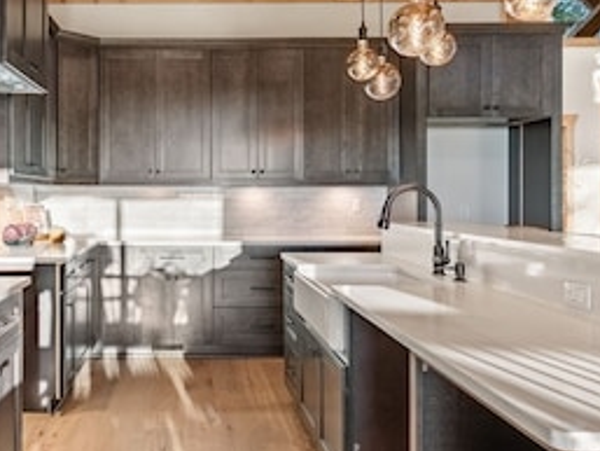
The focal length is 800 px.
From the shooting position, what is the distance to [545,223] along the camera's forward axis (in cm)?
657

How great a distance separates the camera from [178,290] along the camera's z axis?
6009 mm

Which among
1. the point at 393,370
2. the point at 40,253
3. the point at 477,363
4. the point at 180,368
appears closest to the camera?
the point at 477,363

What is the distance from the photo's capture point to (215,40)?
249 inches

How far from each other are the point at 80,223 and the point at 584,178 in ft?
15.1

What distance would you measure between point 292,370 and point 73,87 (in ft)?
9.75

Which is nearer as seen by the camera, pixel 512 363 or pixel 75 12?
pixel 512 363

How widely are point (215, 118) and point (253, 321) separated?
5.35ft

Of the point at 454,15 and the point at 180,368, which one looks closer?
the point at 180,368

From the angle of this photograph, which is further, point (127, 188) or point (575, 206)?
point (575, 206)

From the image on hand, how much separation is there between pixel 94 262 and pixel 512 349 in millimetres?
4143

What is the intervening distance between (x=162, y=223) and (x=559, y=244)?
13.9 ft

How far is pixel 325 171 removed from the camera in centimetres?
646

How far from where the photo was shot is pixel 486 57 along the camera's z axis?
657cm

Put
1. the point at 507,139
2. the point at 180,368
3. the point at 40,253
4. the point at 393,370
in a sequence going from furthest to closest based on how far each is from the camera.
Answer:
1. the point at 507,139
2. the point at 180,368
3. the point at 40,253
4. the point at 393,370

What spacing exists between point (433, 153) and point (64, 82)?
10.1ft

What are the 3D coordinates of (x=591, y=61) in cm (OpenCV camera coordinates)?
(261, -150, 779)

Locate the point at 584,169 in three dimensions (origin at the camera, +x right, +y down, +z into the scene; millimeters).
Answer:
(2545, -517, 7790)

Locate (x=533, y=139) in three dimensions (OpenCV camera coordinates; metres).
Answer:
(1.84, -0.70, 6.81)

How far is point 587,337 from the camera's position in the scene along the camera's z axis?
227 cm

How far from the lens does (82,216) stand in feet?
21.1

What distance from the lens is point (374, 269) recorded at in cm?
409

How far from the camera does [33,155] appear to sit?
5.19 m
